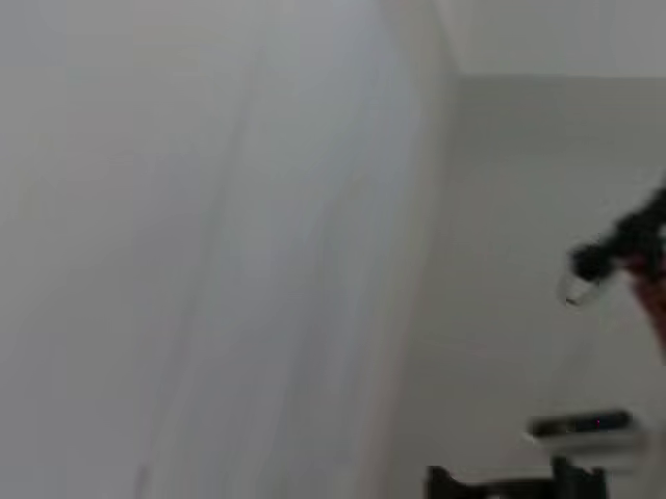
**Tell me how far into the scene the spot at pixel [604, 34] sits, measured from the camera. Roughly is fine.**
1.8 m from the camera.

**Guess how far the spot at pixel [437, 376] is from the lens. Roughly is fine.**
Roughly 1.7 m from the viewpoint.

**Is the distance from the camera to the spot at pixel [515, 206] smaller than the distance from the camera to the spot at pixel [381, 268]? True or false?**
false

**What is the distance between the camera and the spot at pixel [321, 166]? Roughly is fine.**
Depth: 1.0 m.

**Please compute the straight-line distance between the spot at pixel [494, 117] and the spot at pixel [437, 376]. Roughly is fine.**
Estimated: 0.8 m.

**Give me the range from the camera to the spot at pixel [623, 42]. Roughly is fine.**
The depth is 1.8 m.

**Can you tell how far the spot at pixel [494, 117] is from the camera? Roughly is fine.**
Roughly 1.9 m.

